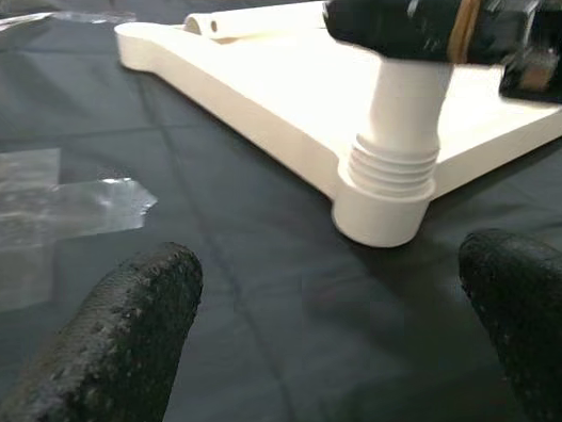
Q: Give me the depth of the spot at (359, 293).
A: Around 21.4 centimeters
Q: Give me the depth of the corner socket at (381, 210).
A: Around 23.1 centimeters
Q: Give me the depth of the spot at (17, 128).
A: Around 32.3 centimeters
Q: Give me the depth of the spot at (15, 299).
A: Around 19.4 centimeters
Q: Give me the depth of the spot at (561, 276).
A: Around 7.0 centimeters
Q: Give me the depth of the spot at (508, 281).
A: Around 8.0 centimeters
